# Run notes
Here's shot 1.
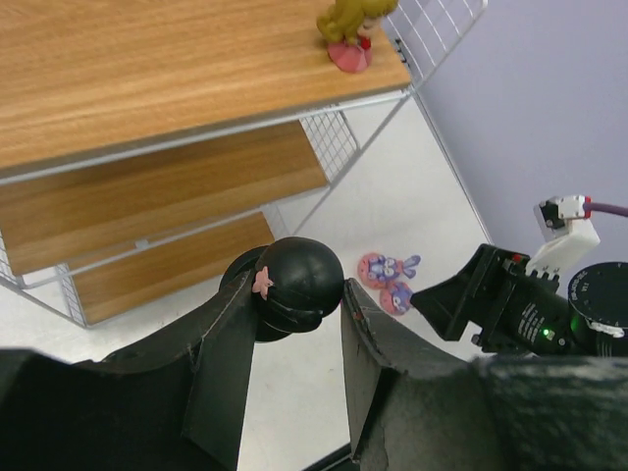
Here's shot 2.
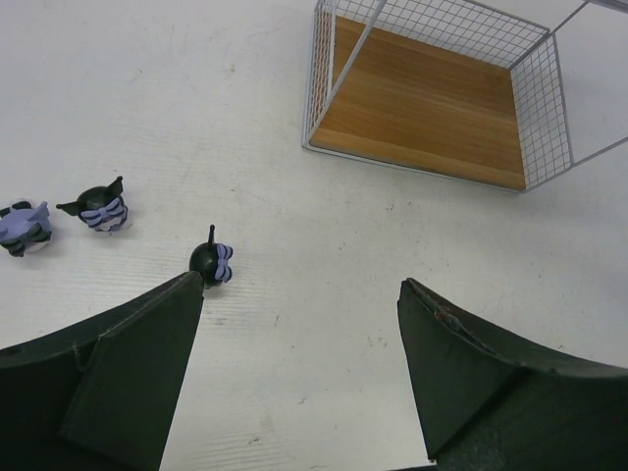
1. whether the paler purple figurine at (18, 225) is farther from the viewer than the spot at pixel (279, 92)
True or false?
false
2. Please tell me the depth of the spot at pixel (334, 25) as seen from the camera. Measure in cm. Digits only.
39.2
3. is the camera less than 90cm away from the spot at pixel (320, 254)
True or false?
true
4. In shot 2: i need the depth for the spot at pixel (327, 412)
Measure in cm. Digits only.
35.6
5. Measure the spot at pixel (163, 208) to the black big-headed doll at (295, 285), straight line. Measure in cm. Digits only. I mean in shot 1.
26.2
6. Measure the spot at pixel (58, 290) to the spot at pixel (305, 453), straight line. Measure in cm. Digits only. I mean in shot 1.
41.7
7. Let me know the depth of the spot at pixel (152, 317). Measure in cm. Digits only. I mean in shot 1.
54.9
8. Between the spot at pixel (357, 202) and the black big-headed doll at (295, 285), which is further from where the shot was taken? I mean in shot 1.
spot at pixel (357, 202)
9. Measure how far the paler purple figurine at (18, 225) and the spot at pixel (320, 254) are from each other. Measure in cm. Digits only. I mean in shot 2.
25.7
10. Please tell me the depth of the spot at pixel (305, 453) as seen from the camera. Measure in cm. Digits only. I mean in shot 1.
55.6
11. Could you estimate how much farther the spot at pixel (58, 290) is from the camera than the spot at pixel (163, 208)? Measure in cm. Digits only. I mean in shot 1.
17.1
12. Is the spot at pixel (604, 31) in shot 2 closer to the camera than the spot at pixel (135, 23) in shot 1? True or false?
false
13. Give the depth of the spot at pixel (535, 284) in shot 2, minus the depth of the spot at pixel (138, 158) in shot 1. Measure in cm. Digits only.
10.8
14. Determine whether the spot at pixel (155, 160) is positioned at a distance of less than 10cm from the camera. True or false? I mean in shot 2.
false
